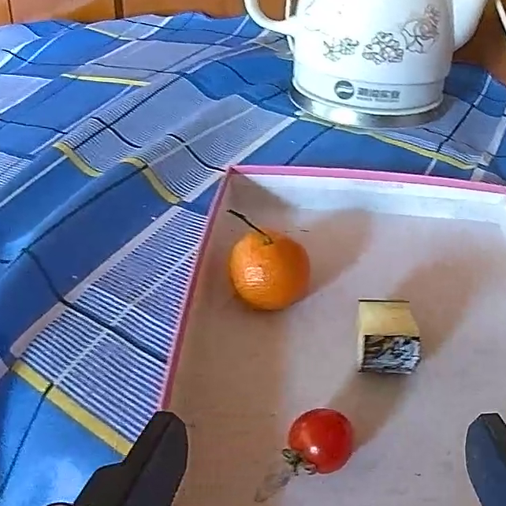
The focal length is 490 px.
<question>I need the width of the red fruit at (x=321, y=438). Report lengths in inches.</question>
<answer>1.0 inches</answer>
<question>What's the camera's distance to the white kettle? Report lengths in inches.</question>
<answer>13.9 inches</answer>
